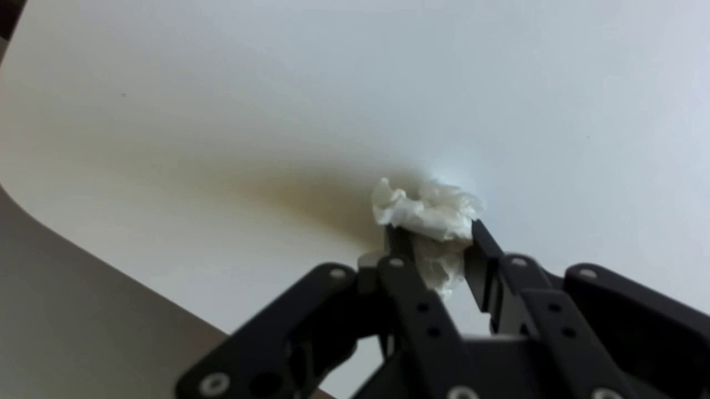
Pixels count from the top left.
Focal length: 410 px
> Range to the crumpled white scrap at [438, 215]? (in meters) Roughly is fine.
I'd estimate 0.15 metres.
> How far away from the viewer does the surface at [534, 146] sit? (in meters) Roughly is fine.
Looks like 0.16 metres.
> So how far away from us is the surface at [3, 73] in this picture? (in meters) Roughly is fine.
Roughly 0.15 metres.
> Which of these is closer to the viewer: the surface at [554, 231] or the surface at [577, 94]?
Should be the surface at [577, 94].
> Which sits closer to the camera, the surface at [543, 206] or the surface at [394, 341], in this frame?
That's the surface at [394, 341].
> What's the camera's distance to the surface at [168, 90]? (in meters) Roughly is fine.
Estimated at 0.15 metres.
> how far is the crumpled white scrap at [438, 215] from the surface at [168, 90] in real life
(in meters) Roughly is fine.
0.11 metres or so.
> Not the pixel distance, the real one: how far is the surface at [394, 341] from the surface at [3, 73]? (in meters) Roughly is fine.
The distance is about 0.17 metres.
